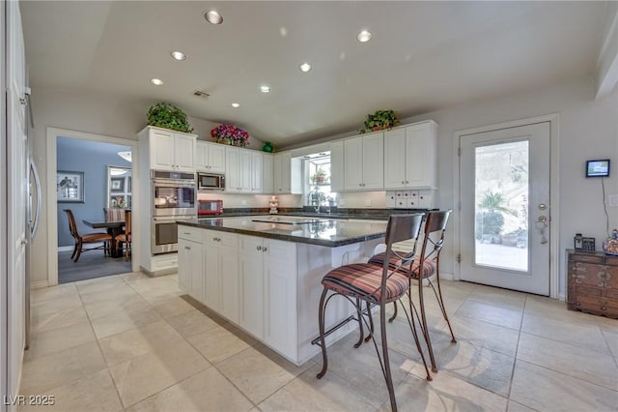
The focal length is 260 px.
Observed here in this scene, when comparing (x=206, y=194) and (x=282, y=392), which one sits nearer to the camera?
(x=282, y=392)

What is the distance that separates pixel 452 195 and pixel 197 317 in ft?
11.5

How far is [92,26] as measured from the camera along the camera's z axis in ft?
7.97

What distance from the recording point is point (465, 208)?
141 inches

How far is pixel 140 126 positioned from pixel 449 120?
474cm

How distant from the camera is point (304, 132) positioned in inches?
203

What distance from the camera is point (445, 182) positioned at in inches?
147

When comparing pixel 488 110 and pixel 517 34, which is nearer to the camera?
pixel 517 34

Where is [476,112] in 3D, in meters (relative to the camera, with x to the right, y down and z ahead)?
(2.22, -1.24, 3.48)

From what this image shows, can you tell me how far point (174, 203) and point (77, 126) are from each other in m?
1.63

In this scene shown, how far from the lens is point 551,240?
3.00 metres

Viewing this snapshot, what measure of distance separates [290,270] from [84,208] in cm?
737

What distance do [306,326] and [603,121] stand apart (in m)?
3.60

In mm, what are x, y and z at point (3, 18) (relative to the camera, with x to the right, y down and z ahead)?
(-1333, -815, 1143)

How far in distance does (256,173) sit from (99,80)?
2.81 metres

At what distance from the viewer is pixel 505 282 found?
3291 millimetres

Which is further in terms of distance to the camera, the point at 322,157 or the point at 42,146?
the point at 322,157

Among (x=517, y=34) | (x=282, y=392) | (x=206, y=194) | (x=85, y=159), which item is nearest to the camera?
(x=282, y=392)

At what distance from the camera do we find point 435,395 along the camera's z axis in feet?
4.92

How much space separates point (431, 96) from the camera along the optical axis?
3.48 meters

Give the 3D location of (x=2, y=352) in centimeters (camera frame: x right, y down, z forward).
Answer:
(-129, 62, 110)

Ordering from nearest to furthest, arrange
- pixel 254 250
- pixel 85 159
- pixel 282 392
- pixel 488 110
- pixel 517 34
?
1. pixel 282 392
2. pixel 254 250
3. pixel 517 34
4. pixel 488 110
5. pixel 85 159

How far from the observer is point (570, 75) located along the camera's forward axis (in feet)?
9.18
